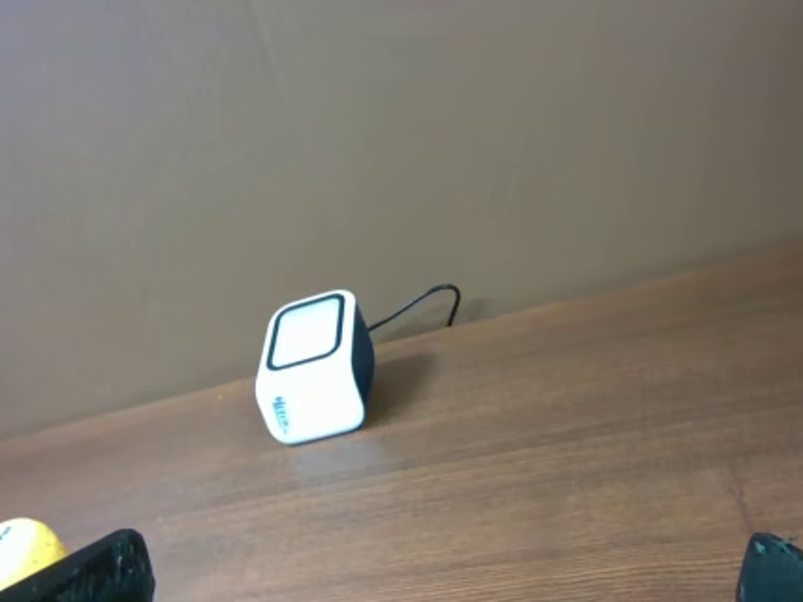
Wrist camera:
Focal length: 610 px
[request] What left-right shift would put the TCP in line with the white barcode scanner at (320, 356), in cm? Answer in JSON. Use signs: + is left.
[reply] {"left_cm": 10.8}
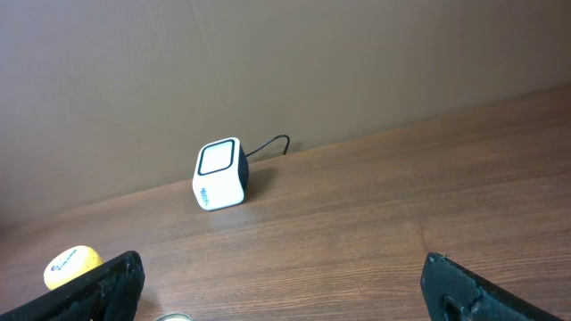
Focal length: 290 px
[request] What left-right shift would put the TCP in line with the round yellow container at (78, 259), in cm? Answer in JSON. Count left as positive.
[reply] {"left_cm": 24.2}
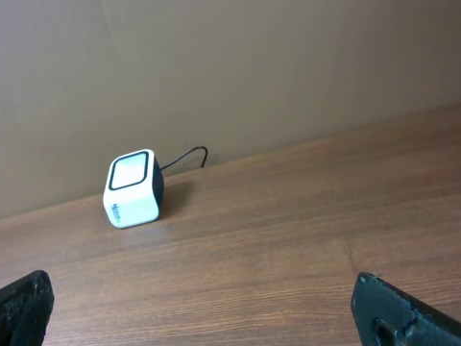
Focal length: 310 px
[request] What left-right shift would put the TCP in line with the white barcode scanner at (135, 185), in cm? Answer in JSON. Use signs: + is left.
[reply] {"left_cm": 11.1}
